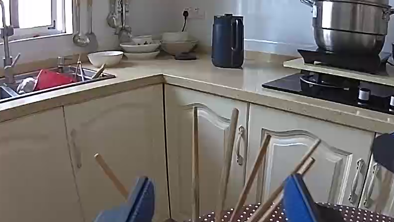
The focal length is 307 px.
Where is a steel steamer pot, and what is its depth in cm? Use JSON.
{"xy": [351, 17], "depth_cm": 87.7}
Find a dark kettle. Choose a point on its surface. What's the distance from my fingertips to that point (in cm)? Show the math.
Where the fingertips would meet: pixel (217, 185), depth ≈ 13.1 cm
Dark kettle: pixel (227, 41), depth ≈ 126.0 cm
Forward = object depth − fingertip depth = 126.0 − 13.1 = 112.9 cm
Right of the fingertips ≈ 3.8 cm
Down from the fingertips ≈ -30.2 cm
Total distance = √(forward² + right² + down²) = √(112.9² + 3.8² + (-30.2)²) = 116.9 cm
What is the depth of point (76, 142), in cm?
92.0
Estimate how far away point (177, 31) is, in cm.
186.3
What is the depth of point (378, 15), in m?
0.86
